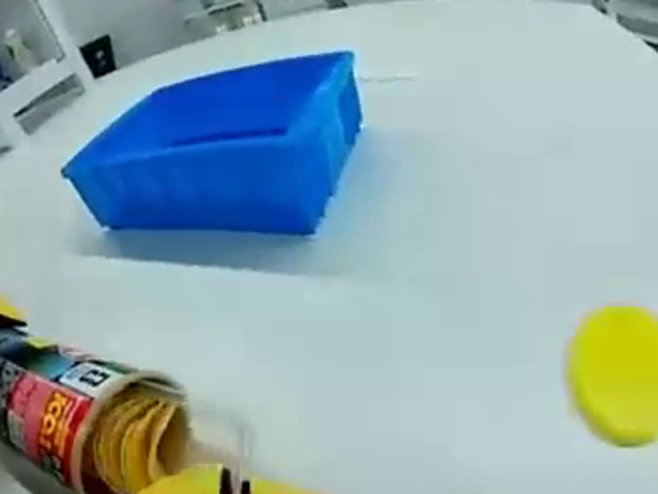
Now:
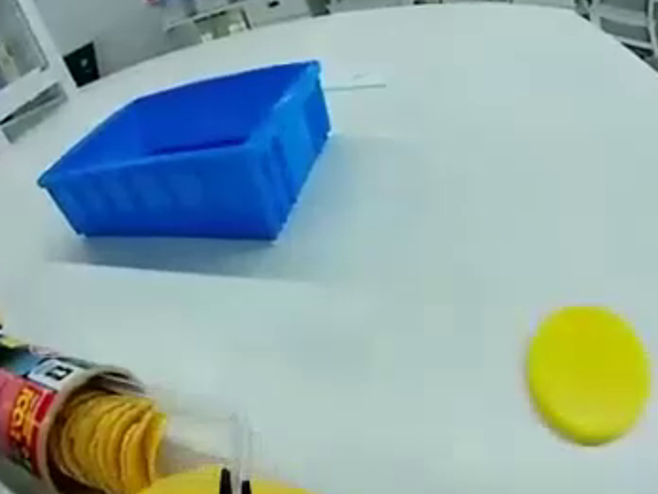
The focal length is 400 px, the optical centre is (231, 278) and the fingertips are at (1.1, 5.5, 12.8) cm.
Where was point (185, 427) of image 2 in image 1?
[215, 427]
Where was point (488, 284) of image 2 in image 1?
[528, 283]
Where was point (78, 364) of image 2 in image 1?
[115, 368]
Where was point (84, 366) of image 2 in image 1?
[121, 370]
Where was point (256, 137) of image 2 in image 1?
[295, 127]
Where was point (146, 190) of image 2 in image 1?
[177, 181]
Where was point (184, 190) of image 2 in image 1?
[218, 181]
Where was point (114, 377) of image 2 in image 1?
[153, 383]
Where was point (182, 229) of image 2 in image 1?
[215, 222]
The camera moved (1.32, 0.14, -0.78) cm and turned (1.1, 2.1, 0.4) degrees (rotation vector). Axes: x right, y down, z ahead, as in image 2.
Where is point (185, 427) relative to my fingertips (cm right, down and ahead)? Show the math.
Match in image 1: (215, 427)
Lens distortion: too large to triangulate
Depth by eye ≈ 14.7 cm
Right of the camera ≈ -1.8 cm
Down from the camera ≈ 5.8 cm
Offset = (right, down, depth) - fingertips = (-1.8, 5.8, 14.7) - (1.1, 5.5, 12.8) = (-2.9, 0.3, 1.9) cm
Between the fingers? no
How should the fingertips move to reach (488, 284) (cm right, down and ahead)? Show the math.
Match in image 1: (528, 283)
Lens distortion: too large to triangulate
Depth by eye ≈ 18.4 cm
Right of the camera ≈ 13.9 cm
Down from the camera ≈ 0.4 cm
Offset = (right, down, depth) - fingertips = (13.9, 0.4, 18.4) - (1.1, 5.5, 12.8) = (12.8, -5.1, 5.6) cm
Between the fingers? no
